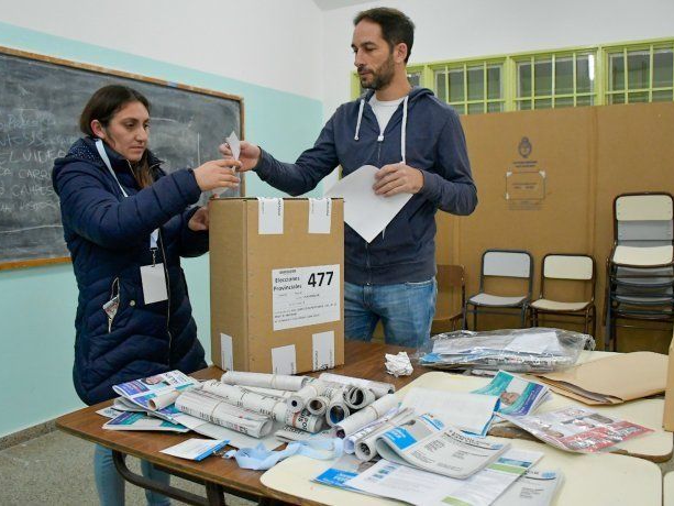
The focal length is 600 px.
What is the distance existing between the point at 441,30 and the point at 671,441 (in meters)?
4.52

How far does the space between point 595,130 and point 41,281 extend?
3815 millimetres

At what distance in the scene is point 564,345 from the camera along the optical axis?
1.49 meters

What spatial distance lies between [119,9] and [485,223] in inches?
119

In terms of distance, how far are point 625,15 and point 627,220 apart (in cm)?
154

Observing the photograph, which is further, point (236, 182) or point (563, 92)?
point (563, 92)

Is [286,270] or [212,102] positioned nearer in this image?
[286,270]

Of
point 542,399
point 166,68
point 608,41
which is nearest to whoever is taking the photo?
point 542,399

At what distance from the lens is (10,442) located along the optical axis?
279 centimetres

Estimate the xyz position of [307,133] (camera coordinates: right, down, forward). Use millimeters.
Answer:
(-259, -1037, 5174)

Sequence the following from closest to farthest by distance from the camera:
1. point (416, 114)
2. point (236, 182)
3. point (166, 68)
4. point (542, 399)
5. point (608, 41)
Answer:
point (542, 399), point (236, 182), point (416, 114), point (166, 68), point (608, 41)

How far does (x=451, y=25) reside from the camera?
4947mm

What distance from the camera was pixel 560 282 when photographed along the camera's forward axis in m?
4.55

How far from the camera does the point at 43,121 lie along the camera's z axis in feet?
9.42

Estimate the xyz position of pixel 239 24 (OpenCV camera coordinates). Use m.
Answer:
(-0.70, -1.63, 4.24)

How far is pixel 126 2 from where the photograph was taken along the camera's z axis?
333 cm

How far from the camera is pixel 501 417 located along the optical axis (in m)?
1.09

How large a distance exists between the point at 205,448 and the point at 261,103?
12.5 ft

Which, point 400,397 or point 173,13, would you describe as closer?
point 400,397

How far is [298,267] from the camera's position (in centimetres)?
137

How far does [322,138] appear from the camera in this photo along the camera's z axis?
1.99m

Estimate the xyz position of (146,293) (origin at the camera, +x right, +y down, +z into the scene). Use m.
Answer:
(-0.47, 0.10, 1.46)

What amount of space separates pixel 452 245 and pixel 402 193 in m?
3.34
